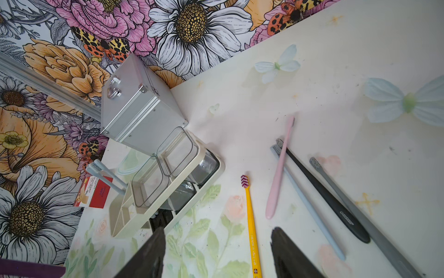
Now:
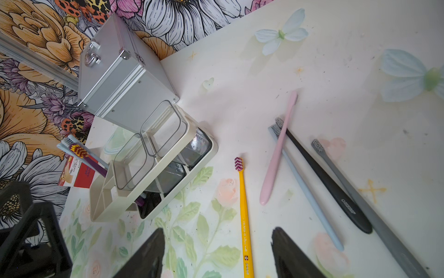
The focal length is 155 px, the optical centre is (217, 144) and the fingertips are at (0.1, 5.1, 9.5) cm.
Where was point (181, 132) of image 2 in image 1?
[193, 154]
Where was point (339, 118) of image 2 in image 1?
[333, 138]
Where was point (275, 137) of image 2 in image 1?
[276, 156]
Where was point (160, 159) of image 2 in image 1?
[174, 179]
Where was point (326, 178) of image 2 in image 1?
[325, 193]
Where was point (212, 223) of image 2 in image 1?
[222, 238]
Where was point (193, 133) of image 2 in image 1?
[203, 154]
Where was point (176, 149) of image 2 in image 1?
[189, 169]
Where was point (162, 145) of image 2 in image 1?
[177, 166]
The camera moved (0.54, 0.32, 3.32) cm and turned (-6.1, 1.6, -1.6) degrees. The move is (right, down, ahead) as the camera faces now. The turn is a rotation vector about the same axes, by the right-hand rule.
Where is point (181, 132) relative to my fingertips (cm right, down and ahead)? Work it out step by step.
In image 1: (193, 154)
Lens distortion: small
Corrected for the turn = (193, 154) rotated by (6.1, -1.6, 1.6) degrees = (189, 137)
Disparity in x = 189 − 181 = 8 px, too small to triangulate
Estimated depth ≈ 24.7 cm
Right of the camera ≈ -5.9 cm
Down from the camera ≈ -1.8 cm
Offset = (right, down, depth) − fingertips = (-5.9, -1.8, 24.7) − (0.1, 5.1, 9.5) = (-6.0, -6.9, 15.2) cm
Is that point where the fingertips would close? no
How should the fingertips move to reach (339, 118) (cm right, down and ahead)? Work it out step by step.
In image 1: (333, 138)
Lens distortion: small, but non-square pixels can throw off triangulation
Estimated depth ≈ 23.9 cm
Right of the camera ≈ 18.8 cm
Down from the camera ≈ -3.8 cm
Offset = (right, down, depth) − fingertips = (18.8, -3.8, 23.9) − (0.1, 5.1, 9.5) = (18.7, -8.9, 14.4) cm
Is that point where the fingertips would close? no
